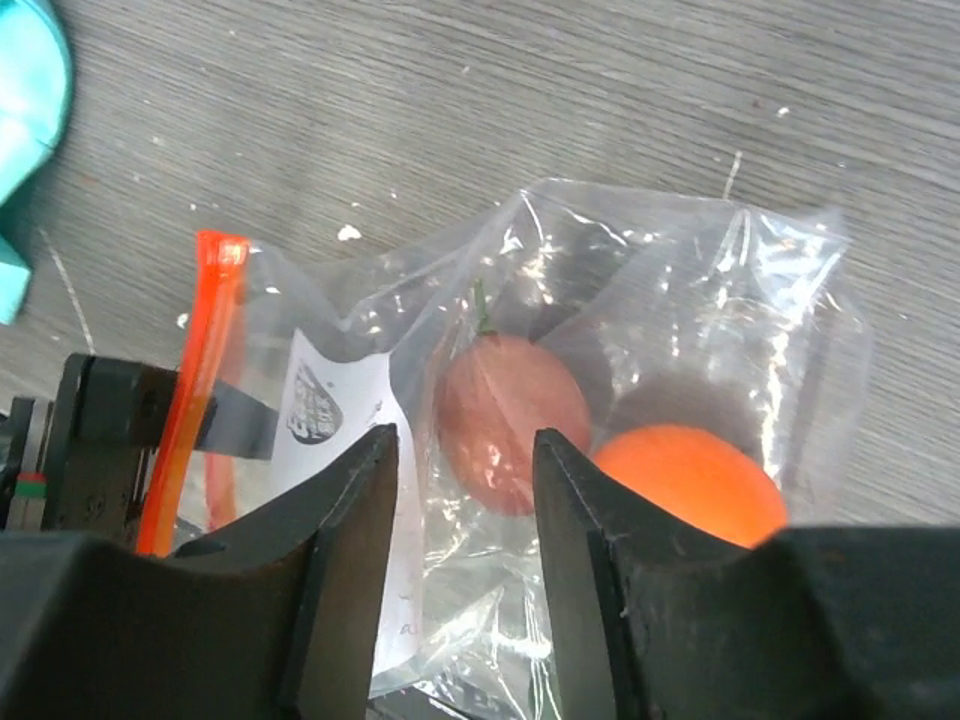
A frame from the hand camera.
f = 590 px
Question: If this photo were flipped horizontally, which side would the bag at (x=687, y=311) be on, right or left?
1: left
2: right
Answer: 1

Question: Turn this picture through a half turn: is the orange fruit at (x=692, y=473) then on the left or right of it?
1: left
2: right
Answer: 1

Question: Moving sideways, through which edge could the orange fruit at (x=692, y=473) leave the frame only after the longer trip: right or left?
1: left
2: right
Answer: 1

